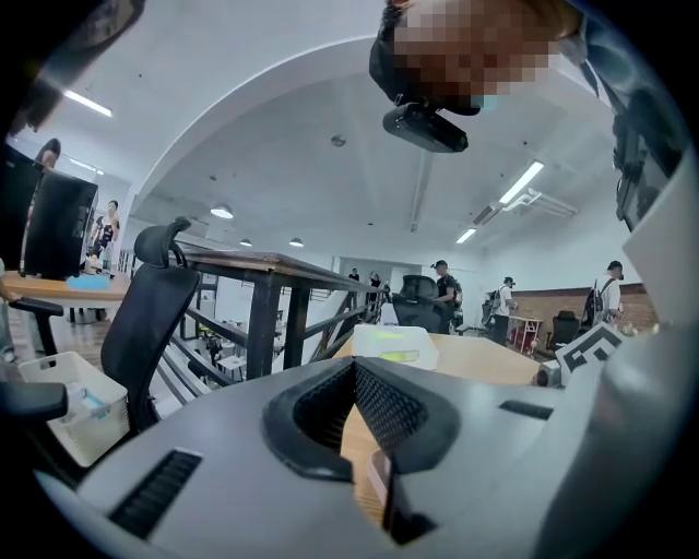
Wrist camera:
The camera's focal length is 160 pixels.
Q1. Estimate the real-world distance between the spot at pixel x=389, y=421 and the spot at pixel x=410, y=417.
A1. Approx. 0.018 metres.

Q2. Camera-to-spot at pixel x=392, y=395 range?
A2. Approx. 0.069 metres.

Q3. Work out how far the spot at pixel x=410, y=417 is from the camera's viewpoint.
A3. Approx. 0.058 metres.

Q4. Checking: how far is the spot at pixel x=389, y=421 from my camera right now?
A4. Approx. 0.069 metres.

